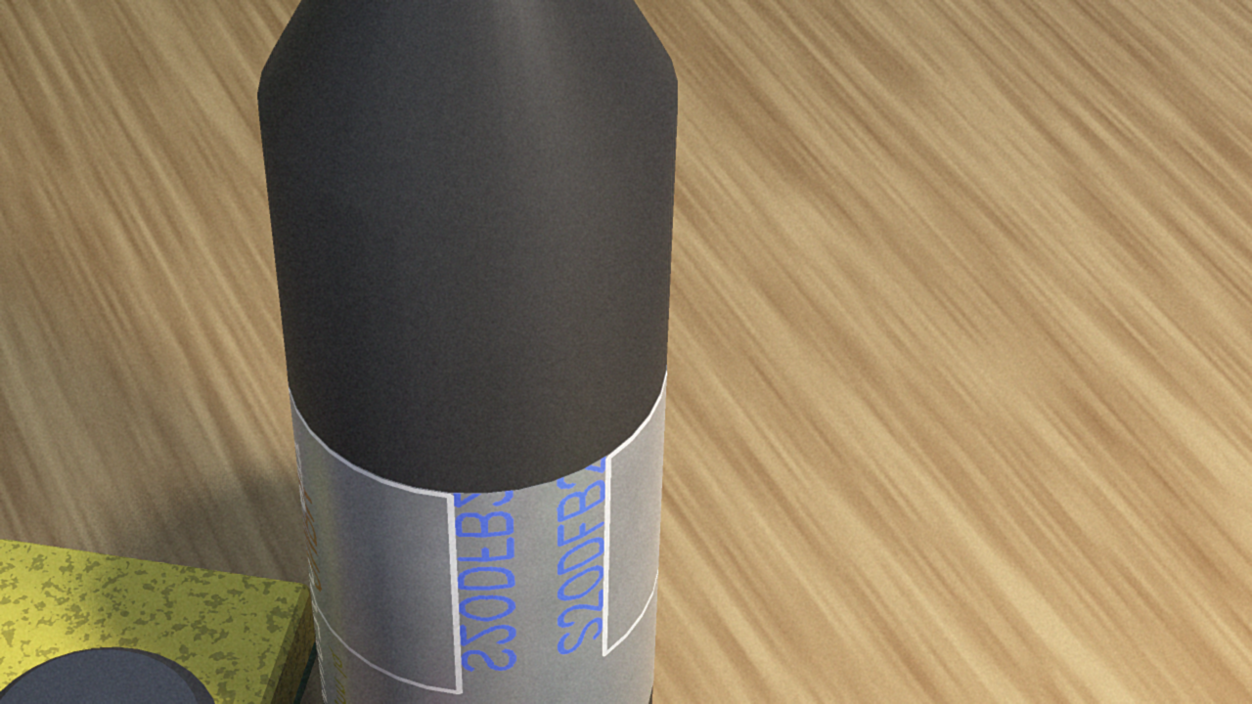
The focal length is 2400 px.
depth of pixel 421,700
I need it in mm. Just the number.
578
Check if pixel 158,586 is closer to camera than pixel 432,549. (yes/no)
No.
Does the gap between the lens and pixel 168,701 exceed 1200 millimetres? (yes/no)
No.
